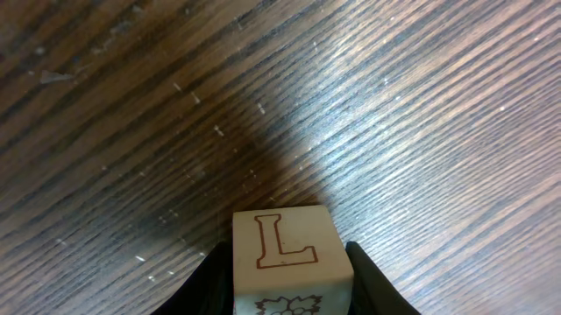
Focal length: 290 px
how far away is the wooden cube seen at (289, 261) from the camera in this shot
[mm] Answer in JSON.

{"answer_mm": 78}

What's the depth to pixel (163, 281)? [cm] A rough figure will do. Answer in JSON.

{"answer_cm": 10}

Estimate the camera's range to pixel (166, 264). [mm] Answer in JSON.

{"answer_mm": 98}

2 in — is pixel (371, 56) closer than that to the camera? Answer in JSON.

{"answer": false}

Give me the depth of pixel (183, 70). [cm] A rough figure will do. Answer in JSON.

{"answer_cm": 7}

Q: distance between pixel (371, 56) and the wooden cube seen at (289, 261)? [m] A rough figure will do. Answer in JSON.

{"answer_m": 0.06}

